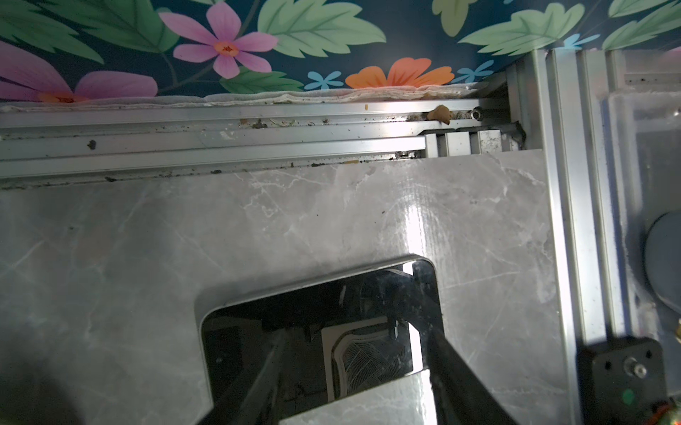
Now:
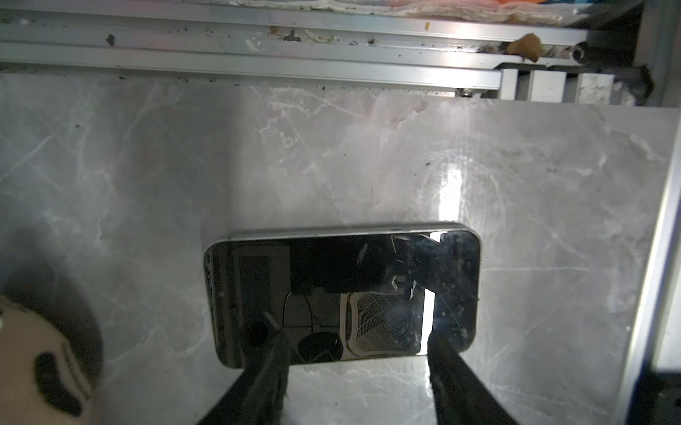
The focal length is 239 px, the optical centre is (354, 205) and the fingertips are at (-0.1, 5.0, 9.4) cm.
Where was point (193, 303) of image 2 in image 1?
[189, 377]
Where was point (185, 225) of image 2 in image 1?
[178, 301]
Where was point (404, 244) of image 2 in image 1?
[375, 280]
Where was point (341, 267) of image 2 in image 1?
[326, 310]
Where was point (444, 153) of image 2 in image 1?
[394, 202]
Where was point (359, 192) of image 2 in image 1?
[333, 244]
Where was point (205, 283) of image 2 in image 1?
[201, 353]
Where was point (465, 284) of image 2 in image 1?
[429, 304]
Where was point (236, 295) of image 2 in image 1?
[233, 359]
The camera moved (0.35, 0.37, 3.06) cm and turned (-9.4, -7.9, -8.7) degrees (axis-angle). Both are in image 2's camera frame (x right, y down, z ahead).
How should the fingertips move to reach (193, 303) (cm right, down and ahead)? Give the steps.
Same point in image 1: (189, 377)
Lens distortion: small
With the camera's turn undone = (189, 377) rotated by (9.4, 7.9, 8.7) degrees = (228, 293)
Disparity in x = 228 − 193 = 35 px
Pixels from centre = 228 − 354 = -126 px
Depth = (focal length × move right − pixels from centre × move ahead) / disparity = (239 × 0.35 − (-126) × 3.06) / 35 = (83.65 − (-385.56)) / 35 = 469.21 / 35 = 13.4 cm
Right of the camera ≈ -9.1 cm
Down from the camera ≈ 5.2 cm
From the fingertips = (right, down, depth) − fingertips = (-9.1, 5.2, 13.4) − (-0.1, 5.0, 9.4) = (-9.0, 0.2, 4.0) cm
Would closing now pinch that exact spot? no
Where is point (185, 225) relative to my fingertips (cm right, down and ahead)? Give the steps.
Same point in image 1: (178, 301)
Lens distortion: small
With the camera's turn undone = (178, 301) rotated by (9.4, 7.9, 8.7) degrees = (222, 230)
Disparity in x = 222 − 185 = 37 px
Pixels from centre = 222 − 354 = -132 px
Depth = (focal length × move right − pixels from centre × move ahead) / disparity = (239 × 0.35 − (-132) × 3.06) / 37 = (83.65 − (-403.92)) / 37 = 487.57 / 37 = 13.2 cm
Right of the camera = (x − centre x) × depth / focal length = (185 − 354) × 13.2 / 239 = -9.3 cm
Down from the camera = (y − centre y) × depth / focal length = (225 − 205) × 13.2 / 239 = 1.1 cm
From the fingertips = (right, down, depth) − fingertips = (-9.3, 1.1, 13.2) − (-0.1, 5.0, 9.4) = (-9.2, -3.9, 3.8) cm
Would closing now pinch that exact spot? no
